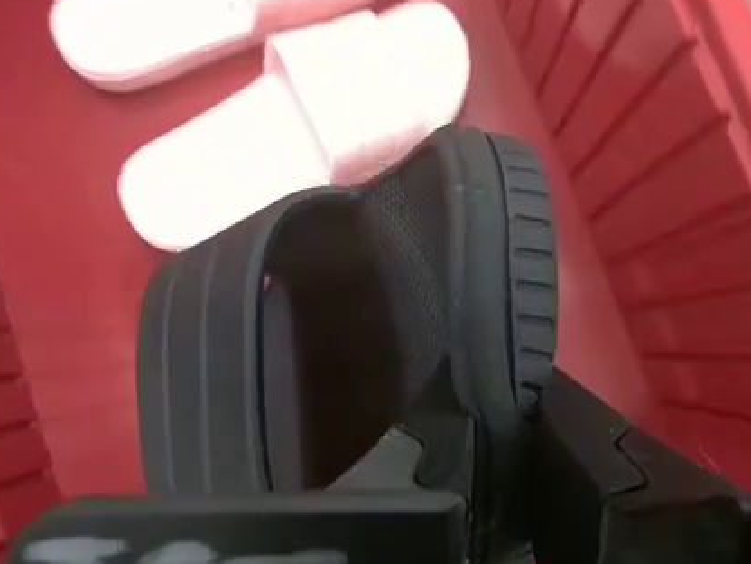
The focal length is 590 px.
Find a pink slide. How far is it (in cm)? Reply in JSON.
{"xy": [358, 89], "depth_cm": 37.6}
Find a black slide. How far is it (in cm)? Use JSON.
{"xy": [351, 322], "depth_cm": 14.1}
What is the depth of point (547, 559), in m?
0.079
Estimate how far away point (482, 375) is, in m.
0.087
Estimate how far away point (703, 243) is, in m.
0.266
